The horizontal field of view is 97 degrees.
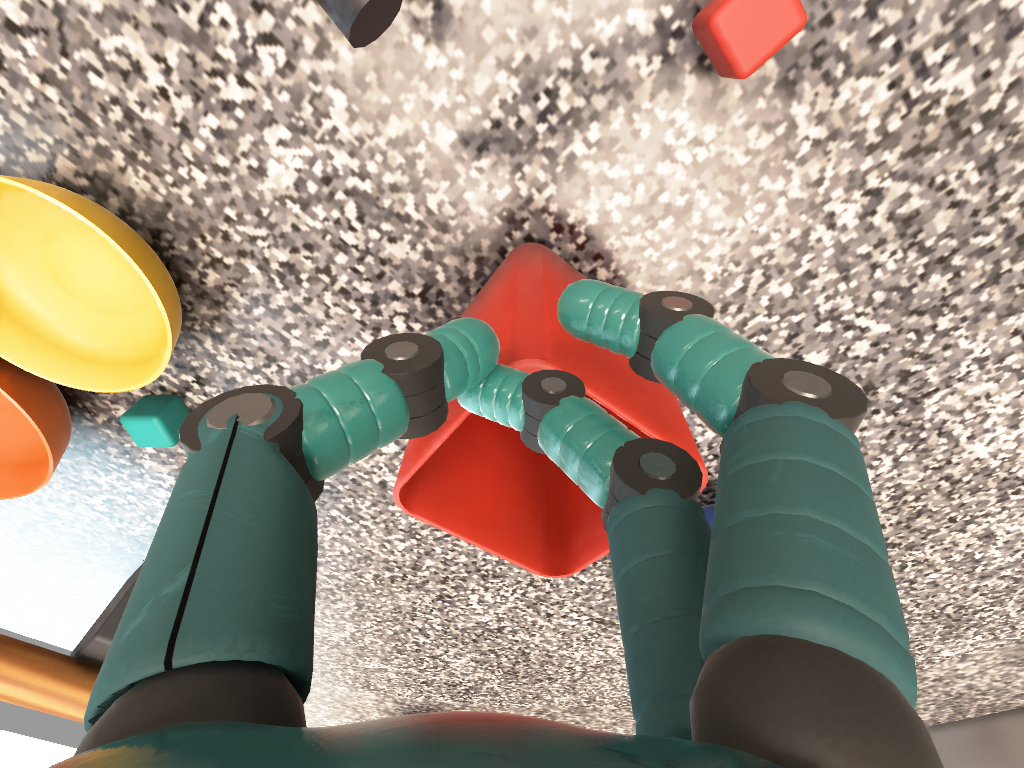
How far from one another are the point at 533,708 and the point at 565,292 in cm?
69.8

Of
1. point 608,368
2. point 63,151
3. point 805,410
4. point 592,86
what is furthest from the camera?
point 63,151

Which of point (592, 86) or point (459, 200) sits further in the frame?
point (459, 200)

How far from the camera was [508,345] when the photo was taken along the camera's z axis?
161 millimetres

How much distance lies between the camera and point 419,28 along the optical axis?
7.63 inches

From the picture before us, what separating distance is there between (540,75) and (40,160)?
0.254 meters

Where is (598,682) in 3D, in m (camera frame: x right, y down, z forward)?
(0.109, 0.376, 0.572)

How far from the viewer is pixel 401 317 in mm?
276

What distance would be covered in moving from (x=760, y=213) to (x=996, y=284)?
14.5 cm

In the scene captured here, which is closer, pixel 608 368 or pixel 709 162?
pixel 608 368

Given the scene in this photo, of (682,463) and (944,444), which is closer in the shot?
(682,463)

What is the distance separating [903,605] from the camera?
44.5 centimetres

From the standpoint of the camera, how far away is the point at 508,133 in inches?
8.50

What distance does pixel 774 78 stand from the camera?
20.0 centimetres

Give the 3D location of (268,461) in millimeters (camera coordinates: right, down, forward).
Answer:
(-39, 12, 73)

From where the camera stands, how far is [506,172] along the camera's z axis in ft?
0.742

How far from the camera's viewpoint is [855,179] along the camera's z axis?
0.223 metres

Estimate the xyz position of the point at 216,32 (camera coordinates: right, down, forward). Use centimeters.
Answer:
(-12.8, -15.2, 19.7)

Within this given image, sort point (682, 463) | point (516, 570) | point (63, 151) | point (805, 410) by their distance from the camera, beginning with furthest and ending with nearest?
1. point (516, 570)
2. point (63, 151)
3. point (682, 463)
4. point (805, 410)

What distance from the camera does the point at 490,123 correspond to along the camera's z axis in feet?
0.701

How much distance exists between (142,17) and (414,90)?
11.7cm

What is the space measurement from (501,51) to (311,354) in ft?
0.662

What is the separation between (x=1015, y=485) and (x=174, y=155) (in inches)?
23.29
